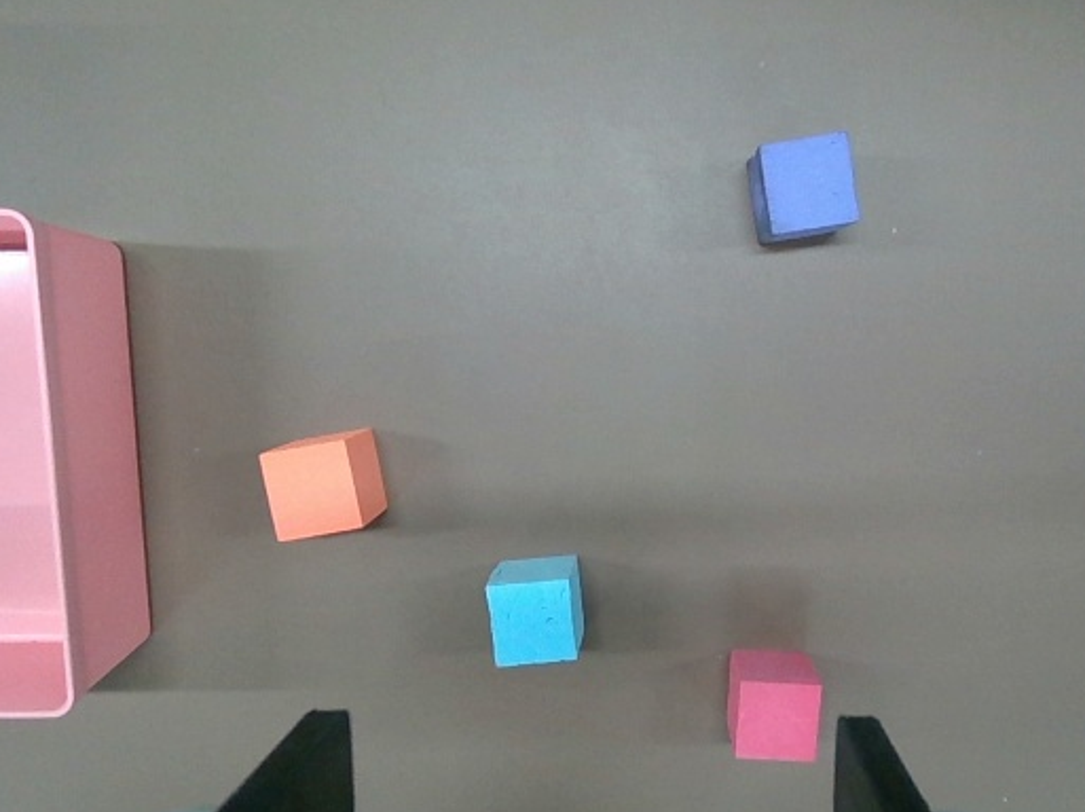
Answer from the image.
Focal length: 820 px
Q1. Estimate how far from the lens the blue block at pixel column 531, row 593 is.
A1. approx. 563 millimetres

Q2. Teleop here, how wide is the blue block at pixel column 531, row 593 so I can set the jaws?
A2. approx. 62 millimetres

